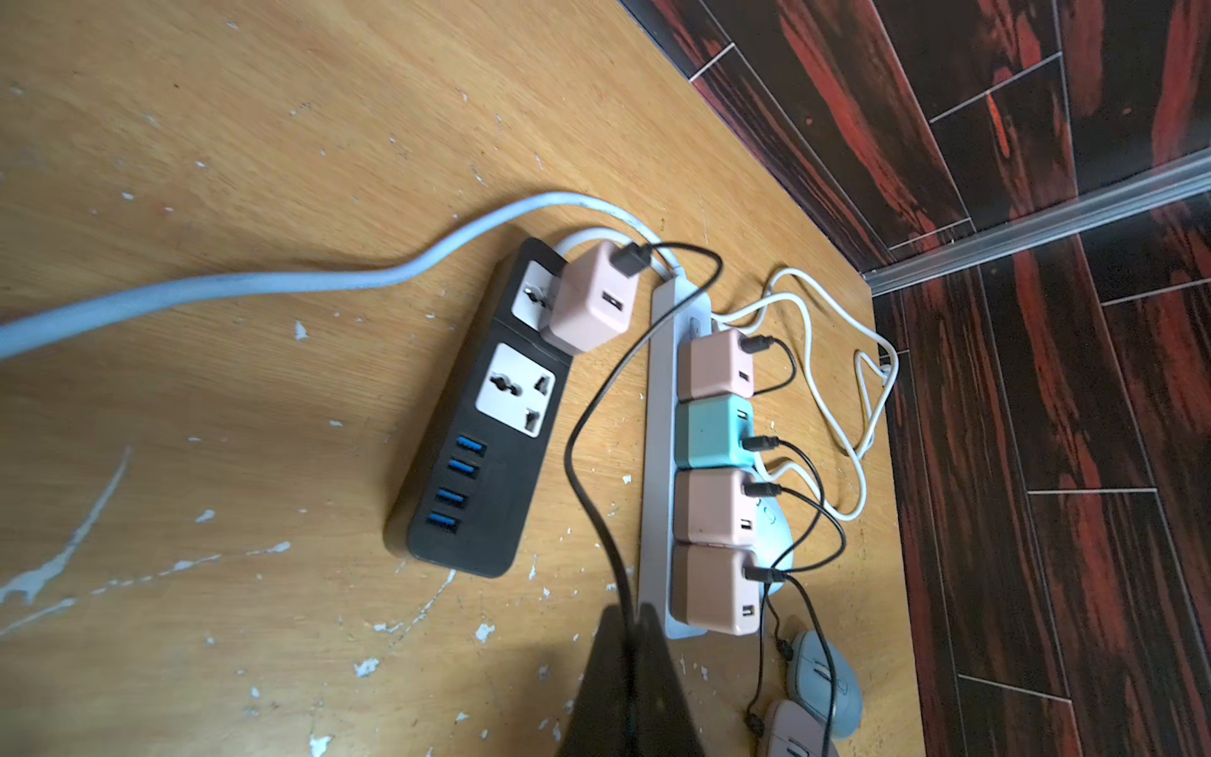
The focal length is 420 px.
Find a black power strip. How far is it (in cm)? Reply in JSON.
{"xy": [460, 511], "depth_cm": 17.6}
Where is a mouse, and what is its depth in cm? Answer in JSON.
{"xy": [809, 684], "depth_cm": 35.1}
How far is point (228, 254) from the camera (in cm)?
16.4
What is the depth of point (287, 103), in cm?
18.7
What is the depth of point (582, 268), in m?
0.201
